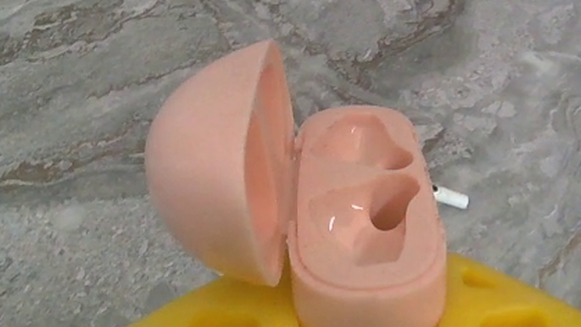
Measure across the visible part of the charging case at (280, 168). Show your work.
Actual size ~ 4.5 cm
Opposite edges: (187, 80), (439, 320)
Size in the image = sqrt((439 - 187)**2 + (320 - 80)**2) = 348 px
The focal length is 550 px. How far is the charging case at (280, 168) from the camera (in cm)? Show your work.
Distance from the camera = focal length * actual size / size in the image = 550 * 4.5 / 348 = 7.1 cm
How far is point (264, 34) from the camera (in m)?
0.305
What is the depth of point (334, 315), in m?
0.063
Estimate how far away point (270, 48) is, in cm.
8.7
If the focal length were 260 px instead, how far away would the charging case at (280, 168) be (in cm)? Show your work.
Distance from the camera = focal length * actual size / size in the image = 260 * 4.5 / 348 = 3.4 cm
